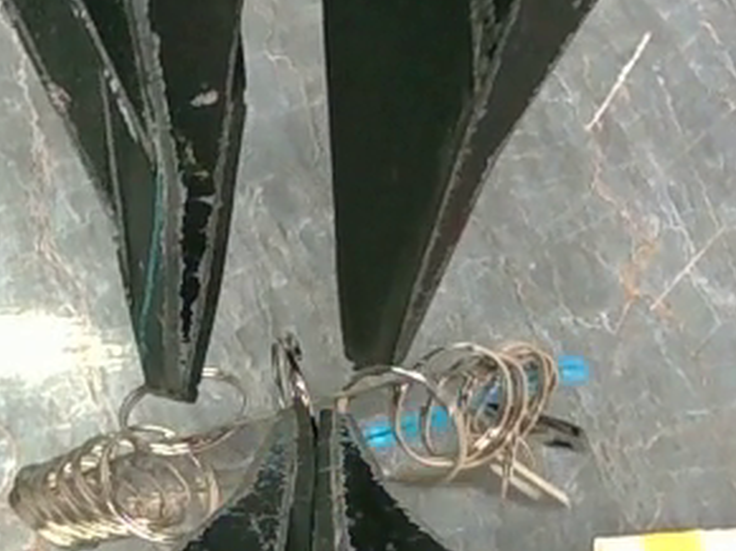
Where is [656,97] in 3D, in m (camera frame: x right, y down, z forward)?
(0.137, -0.084, 0.481)

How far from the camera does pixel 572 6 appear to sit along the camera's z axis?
0.419 feet

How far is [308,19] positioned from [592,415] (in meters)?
0.216

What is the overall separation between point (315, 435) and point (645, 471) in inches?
12.34

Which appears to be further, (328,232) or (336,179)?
(328,232)

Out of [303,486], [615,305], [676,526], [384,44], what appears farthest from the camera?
[615,305]

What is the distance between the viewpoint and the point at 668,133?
0.477m

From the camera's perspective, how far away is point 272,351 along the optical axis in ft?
1.315

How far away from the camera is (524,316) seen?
430 millimetres

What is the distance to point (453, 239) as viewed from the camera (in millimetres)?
145

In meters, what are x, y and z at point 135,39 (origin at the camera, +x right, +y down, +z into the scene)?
(-0.028, -0.028, 0.119)

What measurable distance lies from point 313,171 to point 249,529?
1.111ft

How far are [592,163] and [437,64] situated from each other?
0.339 m

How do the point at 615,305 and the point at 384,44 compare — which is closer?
the point at 384,44

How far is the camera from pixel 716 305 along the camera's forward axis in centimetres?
45.2

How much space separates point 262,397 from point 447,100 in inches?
10.83

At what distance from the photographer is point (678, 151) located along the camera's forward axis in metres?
0.475

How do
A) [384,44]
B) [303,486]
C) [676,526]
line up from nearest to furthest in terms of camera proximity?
[303,486] → [384,44] → [676,526]

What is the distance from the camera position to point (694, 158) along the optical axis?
1.557 feet

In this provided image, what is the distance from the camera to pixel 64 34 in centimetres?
14.6

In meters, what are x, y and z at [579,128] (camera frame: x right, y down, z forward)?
(0.098, -0.068, 0.466)

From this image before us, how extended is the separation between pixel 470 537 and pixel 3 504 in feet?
0.593
